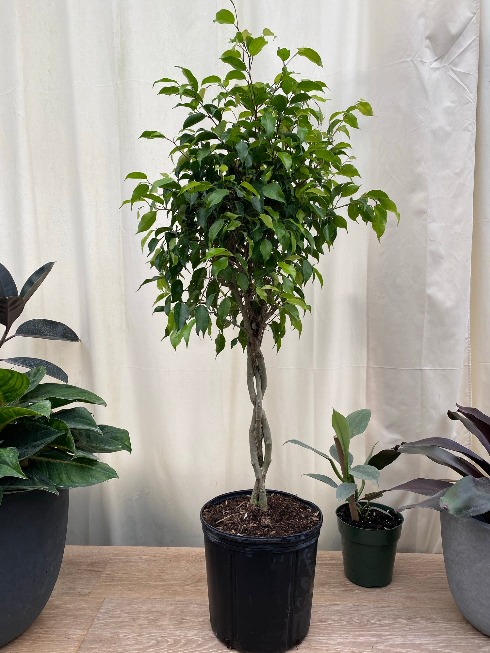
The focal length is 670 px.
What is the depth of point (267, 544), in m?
1.337
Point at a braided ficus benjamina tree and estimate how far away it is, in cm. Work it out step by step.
Position in the image: (250, 209)
Opposite edges: (254, 502), (269, 32)
Size in pixels = √((269 - 254)² + (502 - 32)²) = 470 px
True size ≈ 91.0 cm
Depth = focal length · true size / size in pixels = 670 · 91.0 / 470 = 129.7 cm
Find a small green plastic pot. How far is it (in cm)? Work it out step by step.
Position in the image: (369, 551)
Opposite edges: (364, 504), (371, 586)
Size in pixels = √((371 - 364)² + (586 - 504)²) = 82 px
True size ≈ 19.1 cm
Depth = focal length · true size / size in pixels = 670 · 19.1 / 82 = 156.1 cm
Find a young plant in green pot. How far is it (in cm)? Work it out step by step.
Position in the image: (358, 510)
Opposite edges: (336, 410), (377, 585)
Size in pixels = √((377 - 336)² + (585 - 410)²) = 180 px
True size ≈ 41.5 cm
Depth = focal length · true size / size in pixels = 670 · 41.5 / 180 = 154.5 cm
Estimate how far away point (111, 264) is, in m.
1.762
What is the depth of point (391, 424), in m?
1.694
